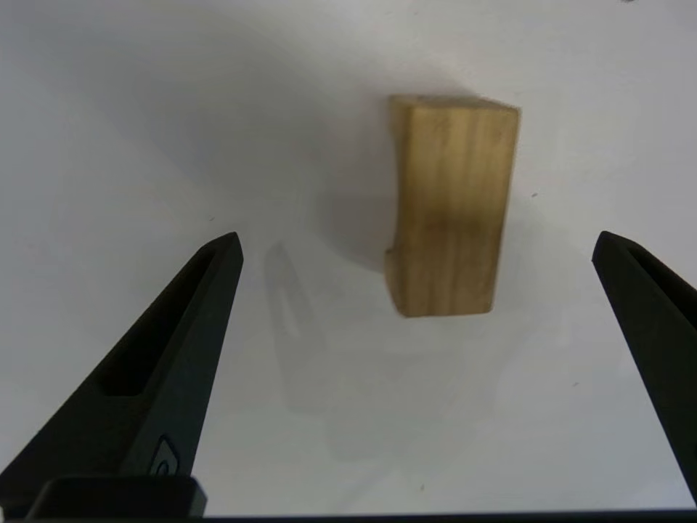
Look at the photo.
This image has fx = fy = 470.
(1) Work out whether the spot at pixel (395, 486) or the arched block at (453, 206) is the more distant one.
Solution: The spot at pixel (395, 486) lies farther out.
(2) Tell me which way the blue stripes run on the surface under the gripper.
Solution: The surface under the gripper has no blue stripes; it is plain and whitish.
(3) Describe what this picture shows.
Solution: A wooden block with a curved notch in one side stands on a pale surface between the two dark fingers of a gripper.
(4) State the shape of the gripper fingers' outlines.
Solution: Tapered, narrowing towards the tips
